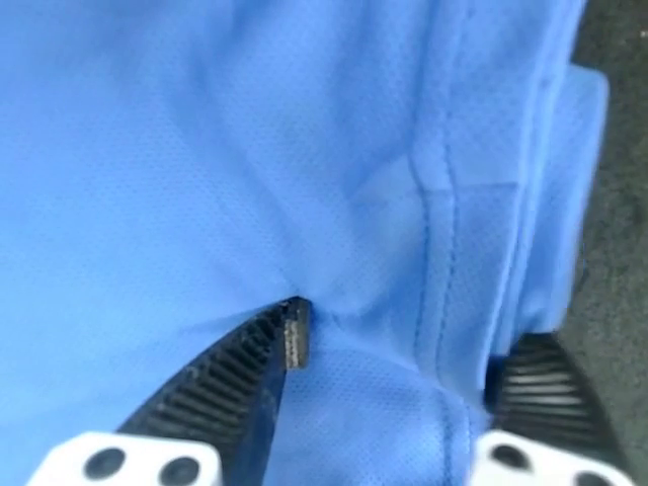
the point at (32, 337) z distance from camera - 5 inches
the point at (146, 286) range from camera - 5 inches
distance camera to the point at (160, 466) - 3 inches
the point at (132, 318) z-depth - 5 inches
